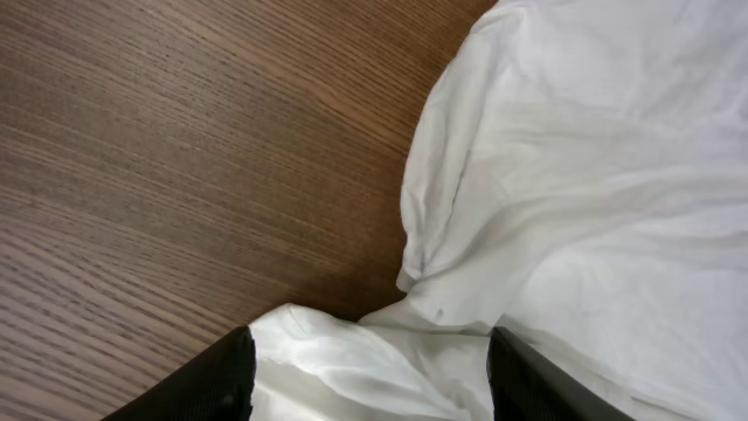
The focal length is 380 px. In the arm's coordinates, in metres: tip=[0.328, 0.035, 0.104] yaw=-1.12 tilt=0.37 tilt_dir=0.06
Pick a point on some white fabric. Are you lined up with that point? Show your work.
White fabric: at (575, 204)
Going straight down, the gripper lands at: (342, 247)
Offset right in the picture ≈ 0.140 m
Offset up in the picture ≈ 0.025 m
Picture right, in the arm's axes = (cos(yaw), sin(yaw)) = (cos(-1.12), sin(-1.12)) = (0.436, -0.900)
Picture up, in the arm's axes = (-sin(yaw), cos(yaw)) = (0.900, 0.436)
Move = offset right * picture right + offset up * picture up = 0.140 * (0.436, -0.900) + 0.025 * (0.900, 0.436) = (0.084, -0.115) m
Target = tip + move = (0.328, 0.035) + (0.084, -0.115) = (0.412, -0.080) m
Distance to move = sqrt(0.084^2 + (-0.115)^2) = 0.142 m
Lined up (within 0.02 m)? 0.142 >= 0.02, so no
